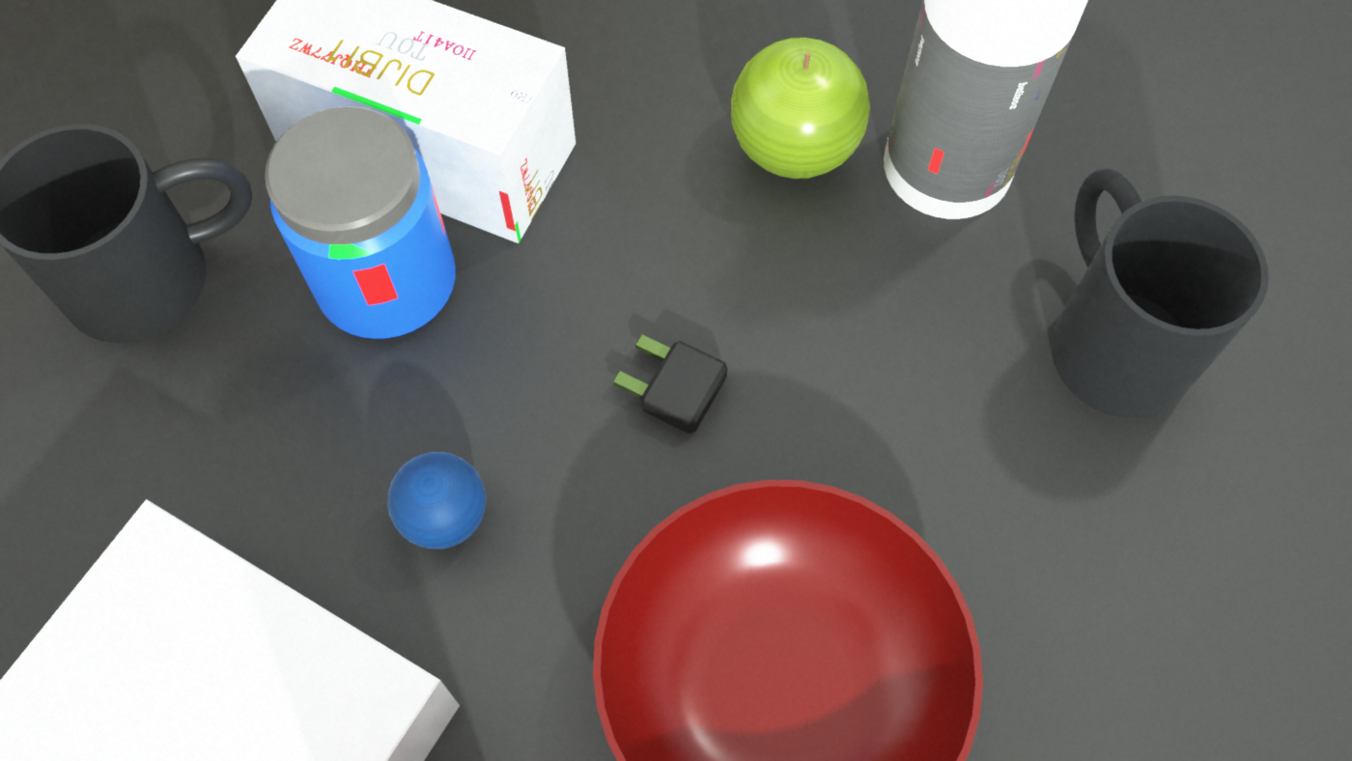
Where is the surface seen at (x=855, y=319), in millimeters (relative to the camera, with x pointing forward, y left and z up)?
(630, -88, 30)

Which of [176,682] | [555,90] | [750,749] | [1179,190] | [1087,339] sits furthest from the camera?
[1179,190]

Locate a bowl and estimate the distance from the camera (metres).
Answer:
(786, 635), 0.559 metres

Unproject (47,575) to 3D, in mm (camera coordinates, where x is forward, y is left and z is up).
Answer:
(574, 281, -87)

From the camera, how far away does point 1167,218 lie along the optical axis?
22.48 inches

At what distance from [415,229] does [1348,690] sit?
1.480 feet

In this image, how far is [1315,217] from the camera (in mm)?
656

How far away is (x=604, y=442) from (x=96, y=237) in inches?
11.04

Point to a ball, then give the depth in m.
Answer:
(436, 500), 0.546 m

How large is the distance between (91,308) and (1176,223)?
49.6 centimetres

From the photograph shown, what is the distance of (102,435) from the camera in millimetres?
603

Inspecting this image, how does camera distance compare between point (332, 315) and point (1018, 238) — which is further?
point (1018, 238)

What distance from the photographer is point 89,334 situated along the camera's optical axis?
24.48 inches

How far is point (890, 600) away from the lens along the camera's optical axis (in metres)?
0.554

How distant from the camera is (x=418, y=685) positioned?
19.75 inches

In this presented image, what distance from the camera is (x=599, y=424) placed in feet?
1.988

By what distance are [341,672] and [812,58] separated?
1.161ft

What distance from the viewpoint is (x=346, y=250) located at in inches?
21.63

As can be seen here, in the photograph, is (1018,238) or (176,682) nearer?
(176,682)
